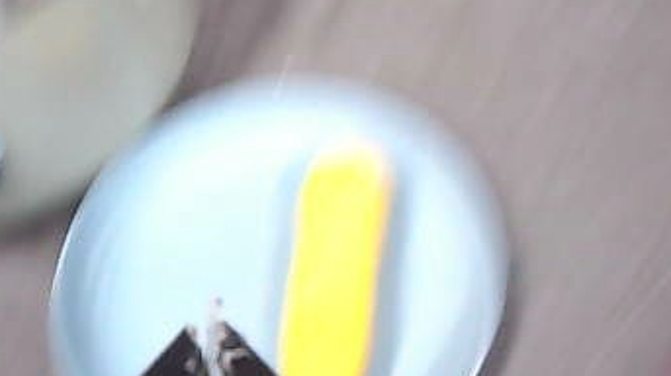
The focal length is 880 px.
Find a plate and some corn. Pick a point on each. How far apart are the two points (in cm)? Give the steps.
Plate: pixel (177, 239), depth ≈ 43.5 cm
Corn: pixel (333, 259), depth ≈ 37.7 cm
Offset across the image ≈ 6.9 cm
Depth offset = 43.5 - 37.7 = 5.8 cm
Distance = sqrt(offset across the image^2 + depth offset^2) = sqrt(6.9^2 + 5.8^2) = 9.0 cm
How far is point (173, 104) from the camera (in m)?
0.493
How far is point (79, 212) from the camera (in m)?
0.427
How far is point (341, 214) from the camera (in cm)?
38.7
